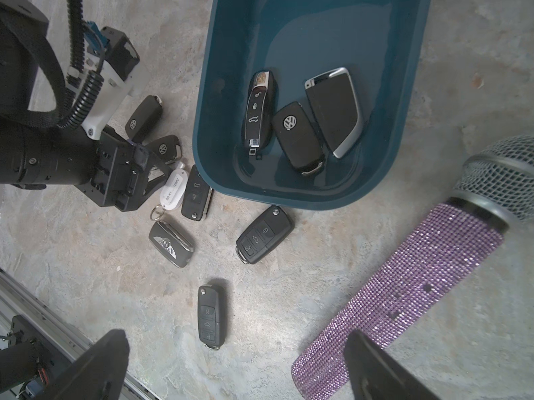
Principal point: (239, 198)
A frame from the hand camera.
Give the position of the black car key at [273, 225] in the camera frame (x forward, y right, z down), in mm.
(235, 40, 18)

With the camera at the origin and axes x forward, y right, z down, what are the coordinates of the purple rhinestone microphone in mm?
(164, 128, 52)

